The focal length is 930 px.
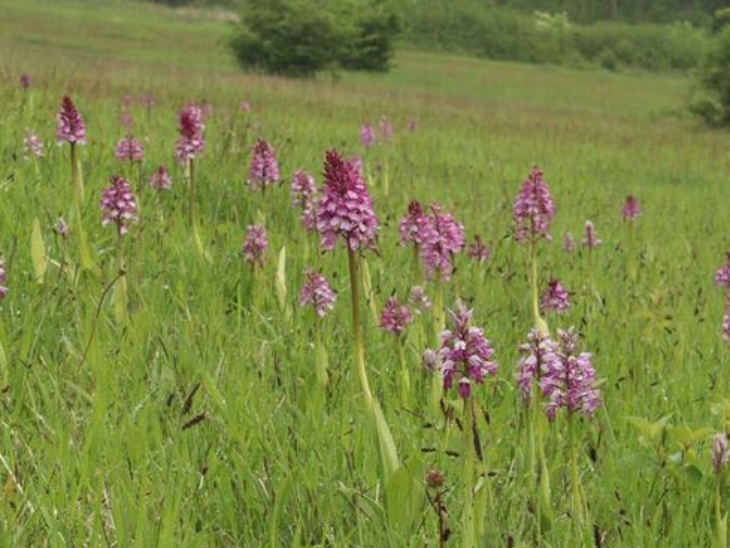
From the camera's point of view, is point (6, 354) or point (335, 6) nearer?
point (6, 354)

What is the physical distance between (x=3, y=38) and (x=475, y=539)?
1478 inches

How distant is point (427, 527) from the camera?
2.08 metres

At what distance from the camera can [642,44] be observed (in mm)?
60849

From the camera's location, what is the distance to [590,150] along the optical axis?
55.4 feet

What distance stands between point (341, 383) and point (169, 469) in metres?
0.80

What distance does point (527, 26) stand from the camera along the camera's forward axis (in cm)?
6017

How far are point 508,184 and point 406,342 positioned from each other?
288 inches

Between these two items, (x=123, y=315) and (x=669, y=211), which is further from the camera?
(x=669, y=211)

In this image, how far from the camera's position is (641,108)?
118 ft

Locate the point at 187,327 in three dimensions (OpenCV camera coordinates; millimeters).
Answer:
(-590, 178, 3064)

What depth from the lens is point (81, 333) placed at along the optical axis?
9.61 ft

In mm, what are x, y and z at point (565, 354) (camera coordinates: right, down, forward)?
(433, 175, 2048)

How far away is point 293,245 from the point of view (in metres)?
4.67

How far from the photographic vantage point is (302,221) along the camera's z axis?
4.35 m

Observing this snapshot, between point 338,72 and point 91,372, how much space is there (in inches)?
1245

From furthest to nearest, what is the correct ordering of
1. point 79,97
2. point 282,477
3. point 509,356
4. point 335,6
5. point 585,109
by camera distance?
point 335,6 > point 585,109 > point 79,97 > point 509,356 > point 282,477

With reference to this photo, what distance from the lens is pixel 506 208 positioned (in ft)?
24.2

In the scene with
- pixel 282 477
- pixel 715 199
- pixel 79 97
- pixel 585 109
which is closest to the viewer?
pixel 282 477

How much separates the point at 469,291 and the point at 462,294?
15 cm

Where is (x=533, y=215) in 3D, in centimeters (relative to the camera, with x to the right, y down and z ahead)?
(58, -20, 325)

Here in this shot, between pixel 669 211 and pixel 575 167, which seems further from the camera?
pixel 575 167

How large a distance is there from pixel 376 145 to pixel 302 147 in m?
2.67
